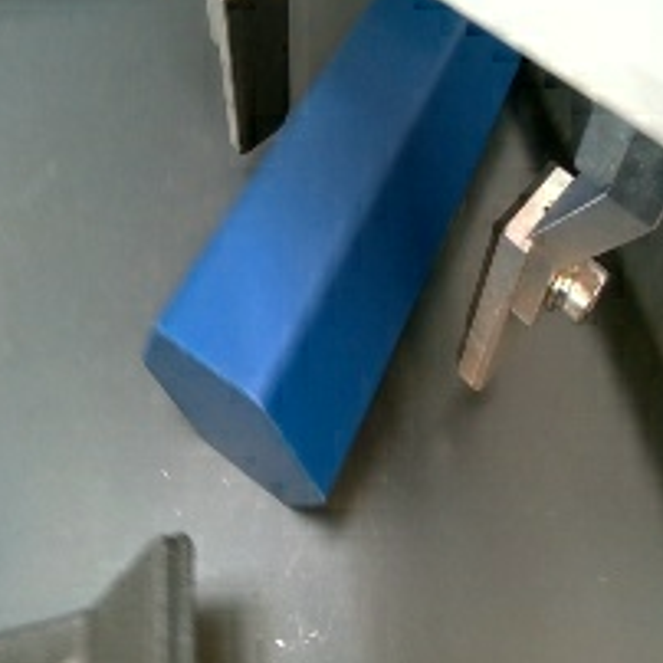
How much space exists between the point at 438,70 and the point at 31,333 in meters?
0.13

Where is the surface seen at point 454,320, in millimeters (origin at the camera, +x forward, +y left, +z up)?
(154, -37, 3)

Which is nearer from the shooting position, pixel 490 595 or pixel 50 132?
pixel 490 595

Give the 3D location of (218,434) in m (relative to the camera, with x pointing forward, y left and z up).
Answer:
(0.125, 0.028, -0.019)

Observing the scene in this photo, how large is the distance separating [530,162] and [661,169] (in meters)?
0.09

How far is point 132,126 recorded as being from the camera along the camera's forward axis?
188 millimetres

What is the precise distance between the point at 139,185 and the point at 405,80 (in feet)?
0.32

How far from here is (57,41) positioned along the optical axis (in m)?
0.21

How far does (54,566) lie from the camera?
12.7cm

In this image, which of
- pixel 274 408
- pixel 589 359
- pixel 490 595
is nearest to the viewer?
pixel 274 408

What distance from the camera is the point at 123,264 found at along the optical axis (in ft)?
0.54

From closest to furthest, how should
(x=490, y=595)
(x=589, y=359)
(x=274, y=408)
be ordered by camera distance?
(x=274, y=408) < (x=490, y=595) < (x=589, y=359)

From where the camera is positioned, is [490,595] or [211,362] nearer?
[211,362]

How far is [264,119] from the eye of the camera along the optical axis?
173 mm

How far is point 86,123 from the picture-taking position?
190 mm

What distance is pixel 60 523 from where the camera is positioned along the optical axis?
13.1 centimetres

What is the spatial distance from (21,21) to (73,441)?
0.16 m

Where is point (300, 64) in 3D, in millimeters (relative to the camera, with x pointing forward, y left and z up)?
(200, 12, 79)

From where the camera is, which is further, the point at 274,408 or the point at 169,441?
the point at 169,441

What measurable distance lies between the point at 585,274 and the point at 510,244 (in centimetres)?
1.7

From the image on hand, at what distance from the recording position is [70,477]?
0.14 metres

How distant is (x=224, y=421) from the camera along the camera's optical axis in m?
0.12

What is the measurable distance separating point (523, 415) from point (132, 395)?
0.11 m
